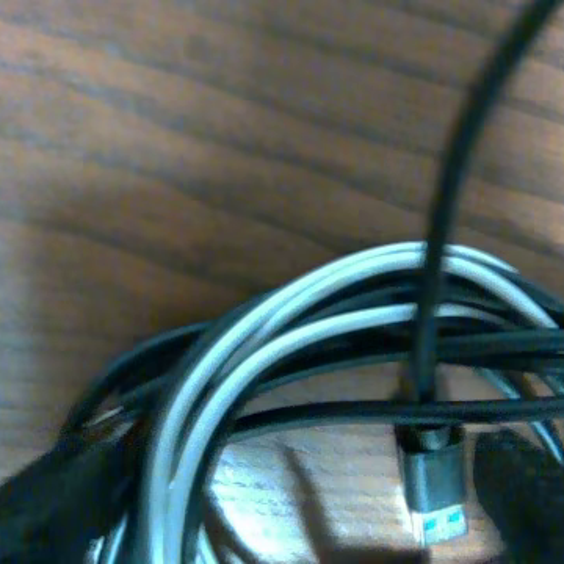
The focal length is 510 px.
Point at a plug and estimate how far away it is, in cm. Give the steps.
Location: (431, 445)
Opposite edges: (403, 487), (464, 483)
Span in the image = √((464 - 403)² + (487 - 483)²) = 61 px
Actual span ≈ 1.3 cm
Distance from the camera = focal length × actual span / span in the image = 510 × 1.3 / 61 = 10.9 cm
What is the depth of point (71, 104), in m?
0.096
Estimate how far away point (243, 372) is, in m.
0.092
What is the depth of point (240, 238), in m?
0.104
